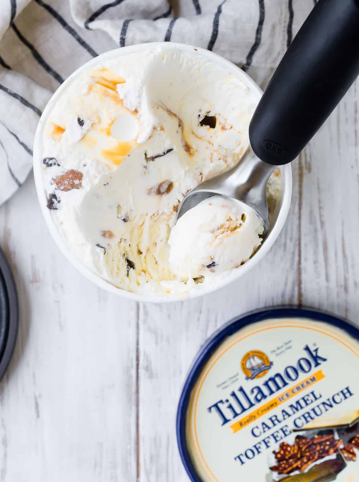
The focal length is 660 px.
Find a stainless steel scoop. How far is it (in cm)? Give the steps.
Location: (236, 186)
Opposite edges: (179, 204), (270, 176)
Span in pixels = sqrt((270 - 179)^2 + (204 - 176)^2) = 95 px
Actual span: about 4.2 cm
Depth = focal length * actual span / span in pixels = 660 * 4.2 / 95 = 29.2 cm
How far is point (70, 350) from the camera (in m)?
0.36
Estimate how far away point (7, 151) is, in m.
0.34
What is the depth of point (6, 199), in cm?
35.0
